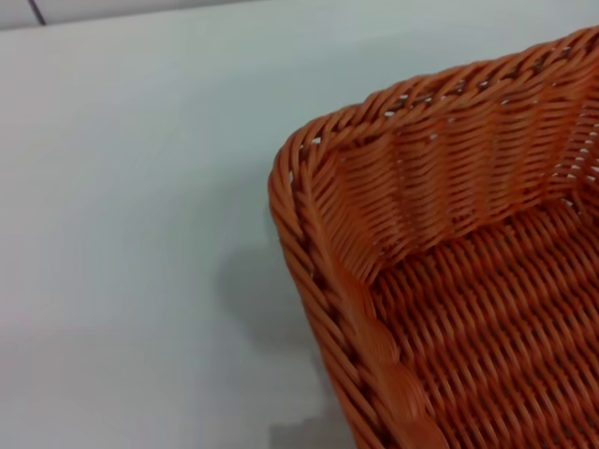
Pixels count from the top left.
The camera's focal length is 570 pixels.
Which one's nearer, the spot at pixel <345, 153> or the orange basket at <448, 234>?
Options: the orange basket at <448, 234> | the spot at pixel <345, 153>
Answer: the spot at pixel <345, 153>
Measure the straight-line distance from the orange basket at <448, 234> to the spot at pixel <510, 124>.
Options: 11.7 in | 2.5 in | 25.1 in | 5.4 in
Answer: 2.5 in
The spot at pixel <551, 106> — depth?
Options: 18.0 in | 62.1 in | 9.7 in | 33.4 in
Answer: 9.7 in
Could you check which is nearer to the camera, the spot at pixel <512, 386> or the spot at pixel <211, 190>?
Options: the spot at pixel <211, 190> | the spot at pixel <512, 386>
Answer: the spot at pixel <512, 386>
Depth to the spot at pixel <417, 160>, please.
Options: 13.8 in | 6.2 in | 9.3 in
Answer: 9.3 in
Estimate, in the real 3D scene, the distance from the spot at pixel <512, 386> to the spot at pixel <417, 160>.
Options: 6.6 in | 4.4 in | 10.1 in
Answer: 4.4 in
